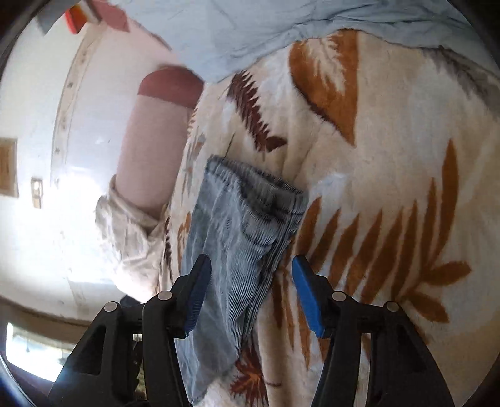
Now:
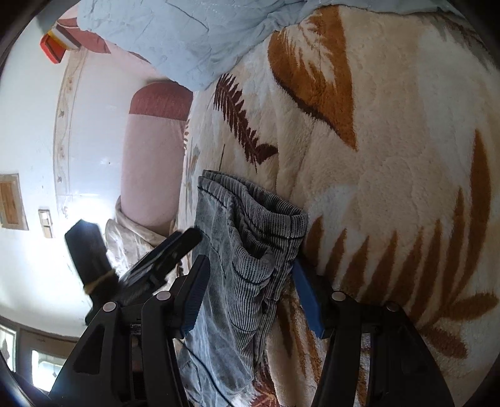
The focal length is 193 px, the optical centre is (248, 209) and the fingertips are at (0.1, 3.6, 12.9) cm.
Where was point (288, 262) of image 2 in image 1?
[288, 234]
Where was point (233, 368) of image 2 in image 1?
[217, 349]
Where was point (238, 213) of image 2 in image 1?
[245, 191]
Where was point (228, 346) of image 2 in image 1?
[215, 325]
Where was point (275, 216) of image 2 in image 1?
[281, 193]
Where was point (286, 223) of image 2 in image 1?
[290, 199]
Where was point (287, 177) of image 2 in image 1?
[293, 163]
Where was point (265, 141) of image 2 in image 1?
[276, 133]
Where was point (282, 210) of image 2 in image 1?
[287, 190]
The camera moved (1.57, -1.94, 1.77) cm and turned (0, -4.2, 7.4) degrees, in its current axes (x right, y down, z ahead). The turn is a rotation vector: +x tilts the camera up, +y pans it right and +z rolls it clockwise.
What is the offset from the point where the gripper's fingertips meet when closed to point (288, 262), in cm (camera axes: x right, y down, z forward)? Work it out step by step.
Same point in image 1: (288, 234)
Lens distortion: small
With the camera's turn undone = (288, 234) rotated by (0, 4.2, -7.4) degrees = (306, 228)
Parallax in y = 228 - 262 = -34 px
Pixels from centre = 228 - 209 = 19 px
Depth = (focal length * move down - pixels from centre * move ahead) / parallax = (193 * (-1.94) - 19 * 1.77) / (-34) = (-374.42 - 33.63) / (-34) = -408.05 / (-34) = 12.0 cm
Right of the camera ~ 2.6 cm
Down from the camera ~ 3.5 cm
Offset = (right, down, depth) - fingertips = (2.6, 3.5, 12.0) - (0.1, 3.6, 12.9) = (2.5, -0.1, -0.9) cm
Between the fingers? maybe
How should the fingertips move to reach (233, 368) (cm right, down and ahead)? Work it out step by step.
Same point in image 1: (217, 349)
Lens distortion: too large to triangulate
Depth ~ 17.3 cm
Right of the camera ~ -1.8 cm
Down from the camera ~ 19.3 cm
Offset = (right, down, depth) - fingertips = (-1.8, 19.3, 17.3) - (0.1, 3.6, 12.9) = (-1.9, 15.7, 4.4) cm
Between the fingers? no
